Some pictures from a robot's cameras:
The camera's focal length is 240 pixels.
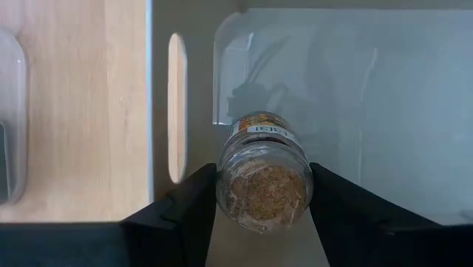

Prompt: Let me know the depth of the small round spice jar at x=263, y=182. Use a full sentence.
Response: The distance between the lens and the small round spice jar at x=263, y=182 is 0.086 m.

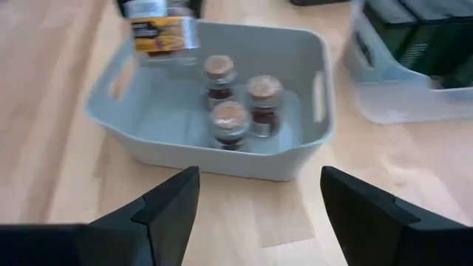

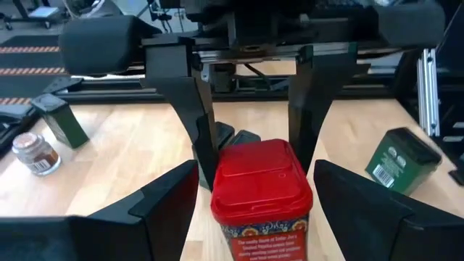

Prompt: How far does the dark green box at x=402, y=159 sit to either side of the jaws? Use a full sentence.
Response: The TCP must translate sideways to align with the dark green box at x=402, y=159, by 0.194 m to the right.

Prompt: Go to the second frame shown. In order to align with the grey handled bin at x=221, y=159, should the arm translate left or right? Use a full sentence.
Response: The side of the gripper that the grey handled bin at x=221, y=159 is on is the left.

